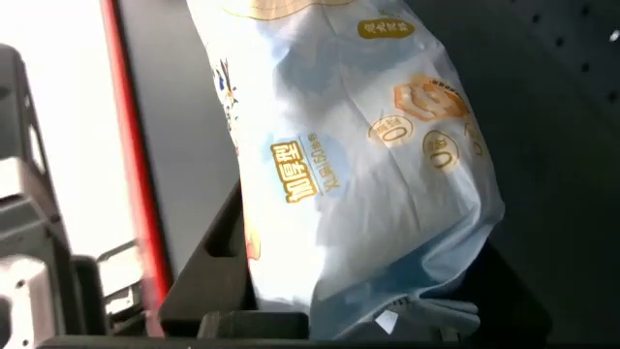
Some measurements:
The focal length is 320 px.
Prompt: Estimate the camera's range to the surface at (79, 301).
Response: about 39.0 centimeters

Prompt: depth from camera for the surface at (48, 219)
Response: about 38.4 centimeters

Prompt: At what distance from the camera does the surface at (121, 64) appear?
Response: about 25.7 centimeters

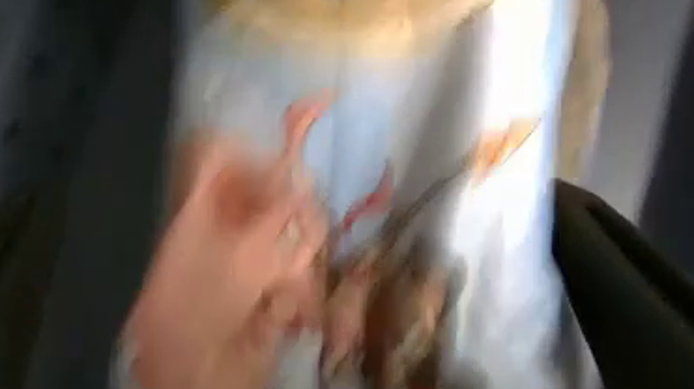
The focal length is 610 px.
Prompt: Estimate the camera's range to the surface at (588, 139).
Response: about 19.5 centimeters

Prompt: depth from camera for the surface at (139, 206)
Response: about 22.3 centimeters

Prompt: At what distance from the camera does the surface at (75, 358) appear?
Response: about 21.3 centimeters

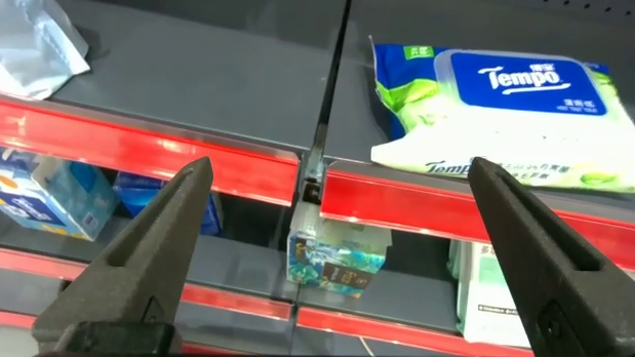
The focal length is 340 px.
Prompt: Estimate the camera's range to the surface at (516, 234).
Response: about 9.5 centimeters

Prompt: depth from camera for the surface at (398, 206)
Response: about 26.5 centimeters

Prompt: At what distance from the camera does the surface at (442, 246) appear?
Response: about 67.6 centimeters

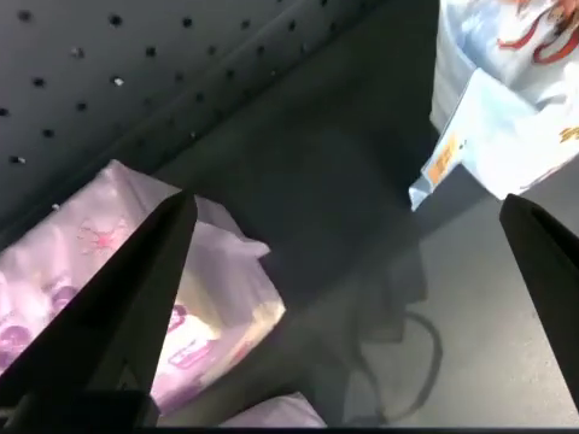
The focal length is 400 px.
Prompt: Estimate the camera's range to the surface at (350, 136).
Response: about 26.3 centimeters

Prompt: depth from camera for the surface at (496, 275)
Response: about 21.8 centimeters

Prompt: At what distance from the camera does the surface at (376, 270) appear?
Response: about 24.1 centimeters

